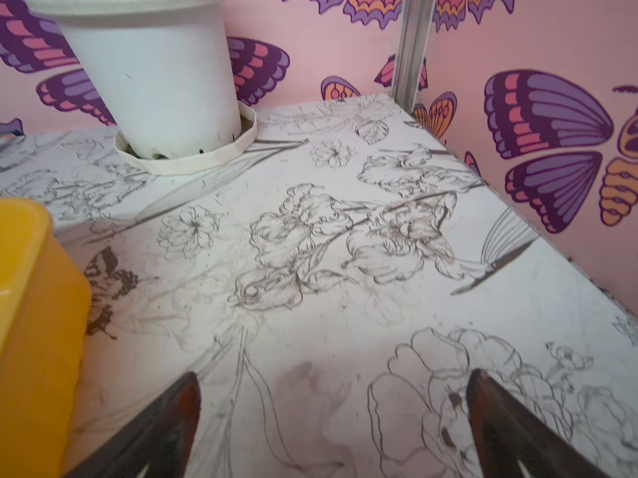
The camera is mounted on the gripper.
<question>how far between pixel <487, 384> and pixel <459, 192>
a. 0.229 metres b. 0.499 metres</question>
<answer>a.</answer>
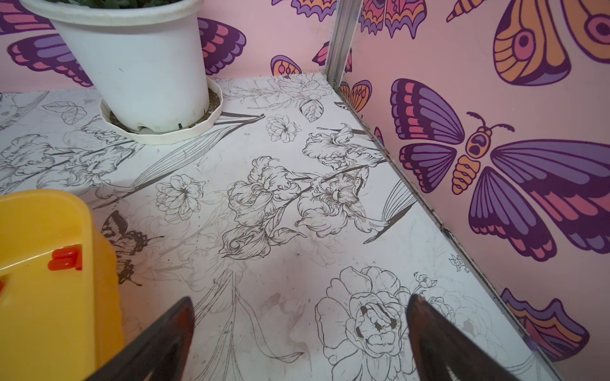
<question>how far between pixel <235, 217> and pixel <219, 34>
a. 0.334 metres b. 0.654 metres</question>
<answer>a.</answer>
